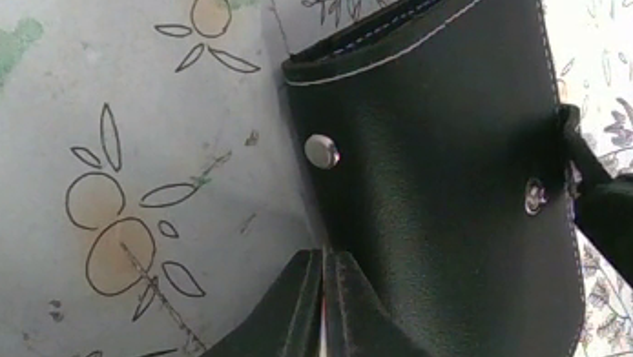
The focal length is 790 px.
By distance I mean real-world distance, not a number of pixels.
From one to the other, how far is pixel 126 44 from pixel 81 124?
14 millimetres

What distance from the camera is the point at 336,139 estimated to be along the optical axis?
5.48 inches

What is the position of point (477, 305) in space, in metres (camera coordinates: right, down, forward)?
(0.034, 0.027, 0.165)

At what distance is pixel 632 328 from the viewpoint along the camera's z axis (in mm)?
290

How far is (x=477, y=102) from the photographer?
15.6cm

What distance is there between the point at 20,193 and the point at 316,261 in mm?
51

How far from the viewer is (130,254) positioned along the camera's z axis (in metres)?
0.12

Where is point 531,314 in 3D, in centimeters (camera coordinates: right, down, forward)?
(5.0, 3.2, 18.3)

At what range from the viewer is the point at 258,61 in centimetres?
13.8

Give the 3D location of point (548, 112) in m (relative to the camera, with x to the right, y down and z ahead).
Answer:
(0.053, -0.015, 0.179)

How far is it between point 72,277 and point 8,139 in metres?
0.02

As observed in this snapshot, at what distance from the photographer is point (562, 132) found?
18.2 cm

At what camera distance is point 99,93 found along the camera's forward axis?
11.6 centimetres

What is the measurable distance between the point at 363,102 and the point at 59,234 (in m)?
0.06

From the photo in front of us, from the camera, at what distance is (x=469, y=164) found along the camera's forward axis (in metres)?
0.16

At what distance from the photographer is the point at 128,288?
123 mm

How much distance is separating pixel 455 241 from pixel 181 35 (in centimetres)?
6.8

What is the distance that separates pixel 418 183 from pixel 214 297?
1.69 inches

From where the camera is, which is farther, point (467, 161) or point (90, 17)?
point (467, 161)

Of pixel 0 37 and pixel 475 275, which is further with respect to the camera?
pixel 475 275

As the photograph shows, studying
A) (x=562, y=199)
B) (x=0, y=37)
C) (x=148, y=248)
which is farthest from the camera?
(x=562, y=199)

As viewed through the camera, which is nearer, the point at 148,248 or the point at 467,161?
the point at 148,248

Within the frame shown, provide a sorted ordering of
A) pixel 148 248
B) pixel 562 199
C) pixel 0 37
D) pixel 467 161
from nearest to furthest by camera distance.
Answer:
pixel 0 37 → pixel 148 248 → pixel 467 161 → pixel 562 199
